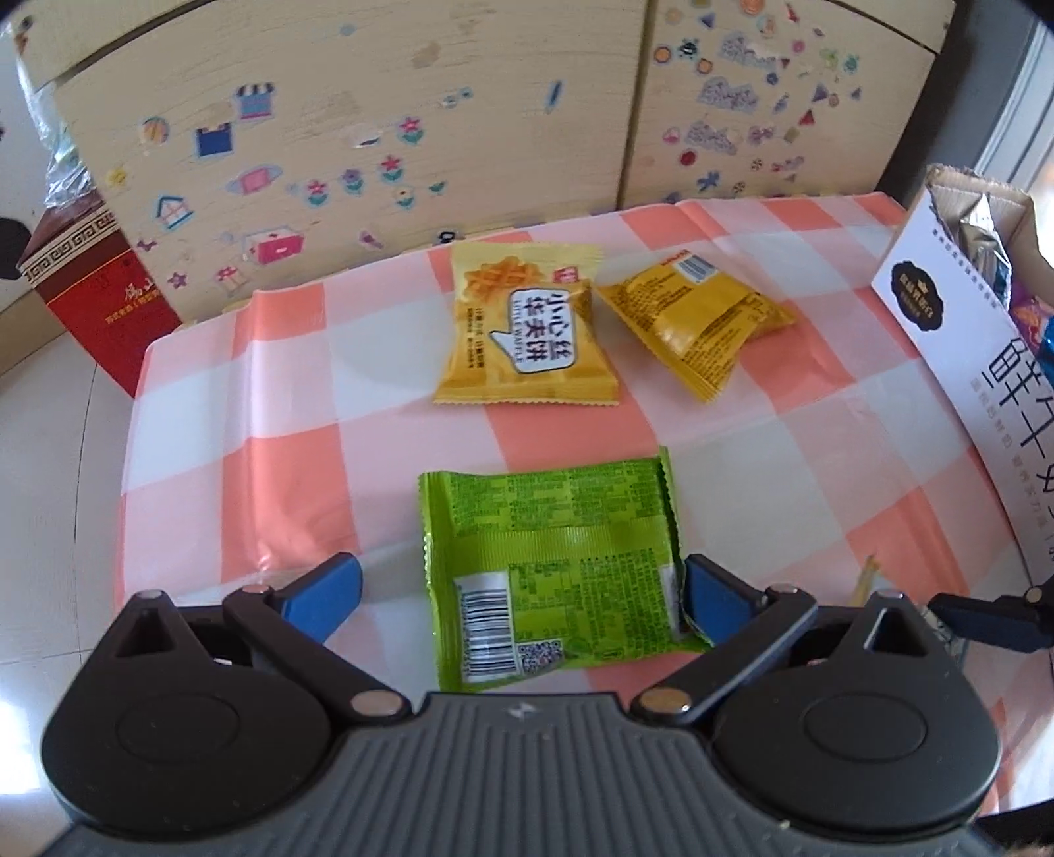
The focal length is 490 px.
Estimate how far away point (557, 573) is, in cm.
14.4
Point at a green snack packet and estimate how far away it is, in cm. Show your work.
Pixel: (553, 567)
Endpoints: (546, 471), (573, 667)
Size in pixels = √((573 − 546)² + (667 − 471)²) = 198 px
Actual size ≈ 6.2 cm
Distance from the camera = focal length × actual size / size in pixels = 490 × 6.2 / 198 = 15.3 cm
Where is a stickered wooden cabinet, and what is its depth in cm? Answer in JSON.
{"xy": [461, 132], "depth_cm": 19.3}
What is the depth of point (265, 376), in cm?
18.8
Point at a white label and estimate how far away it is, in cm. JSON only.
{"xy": [527, 337], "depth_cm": 18.5}
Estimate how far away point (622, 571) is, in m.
0.144
